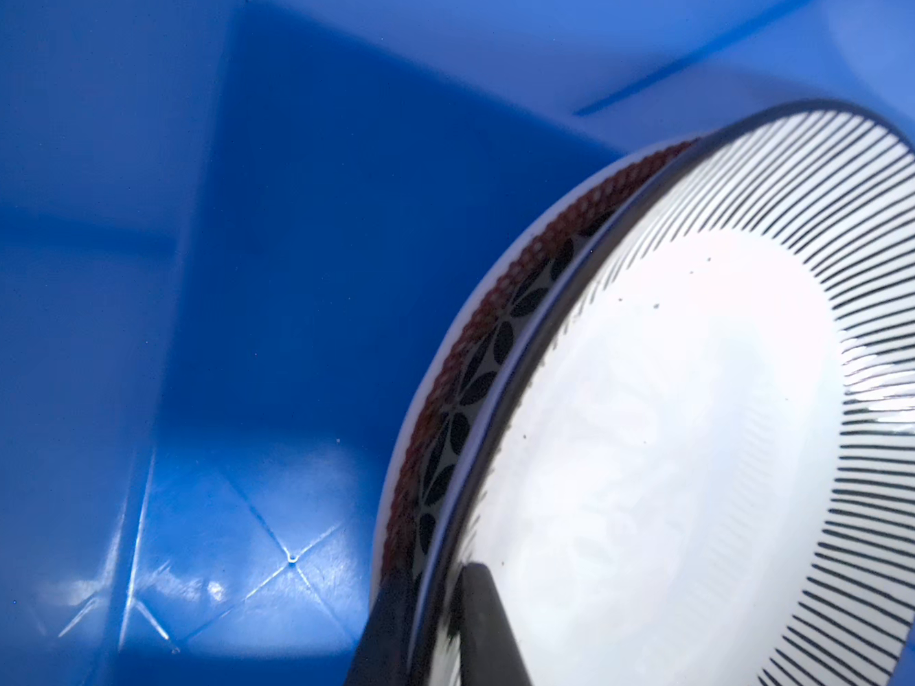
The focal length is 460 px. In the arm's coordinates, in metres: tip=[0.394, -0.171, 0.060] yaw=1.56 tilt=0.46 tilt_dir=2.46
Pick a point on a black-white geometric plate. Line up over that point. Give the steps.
Black-white geometric plate: pixel (699, 496)
Spot straight below the gripper: (424, 604)
Gap right in the image: about 0.099 m
Gap up in the image: about -0.003 m
Image right, in the arm's axes = (cos(yaw), sin(yaw)) = (cos(1.56), sin(1.56)) = (0.011, 1.000)
Image up, in the arm's axes = (-sin(yaw), cos(yaw)) = (-1.000, 0.011)
Move = gap right * image right + gap up * image up = 0.099 * (0.011, 1.000) + (-0.003) * (-1.000, 0.011) = (0.004, 0.099) m
Target = tip + move = (0.394, -0.171) + (0.004, 0.099) = (0.398, -0.072) m
Length of the move = sqrt(0.004^2 + 0.099^2) = 0.099 m
Lined up before the move (within 0.02 m)? 0.099 >= 0.02, so no
